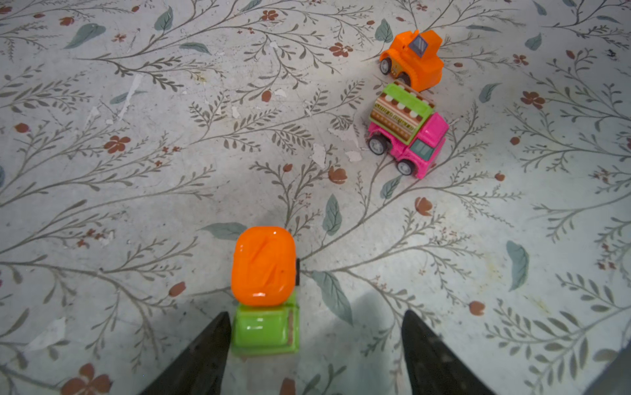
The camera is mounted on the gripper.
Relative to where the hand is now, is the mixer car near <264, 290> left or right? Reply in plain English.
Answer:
The mixer car near <264, 290> lies to the gripper's left.
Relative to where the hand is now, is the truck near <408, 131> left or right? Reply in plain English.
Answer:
The truck near <408, 131> lies to the gripper's right.
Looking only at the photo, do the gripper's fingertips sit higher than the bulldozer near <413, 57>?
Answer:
No.
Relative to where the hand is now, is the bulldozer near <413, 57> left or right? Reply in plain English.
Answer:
The bulldozer near <413, 57> lies to the gripper's right.
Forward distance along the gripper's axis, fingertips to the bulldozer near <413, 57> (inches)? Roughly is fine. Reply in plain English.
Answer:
The remaining forward travel before the fingers are even with the bulldozer near <413, 57> is 5 in.
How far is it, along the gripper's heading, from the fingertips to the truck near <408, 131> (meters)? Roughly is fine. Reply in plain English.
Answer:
The approach-axis offset between the TCP and the truck near <408, 131> is 0.07 m.
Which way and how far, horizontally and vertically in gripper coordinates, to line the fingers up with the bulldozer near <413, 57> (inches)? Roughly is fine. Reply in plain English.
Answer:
The sideways and vertical offset from the gripper's axis to the bulldozer near <413, 57> is 3 in to the right and 4 in up.
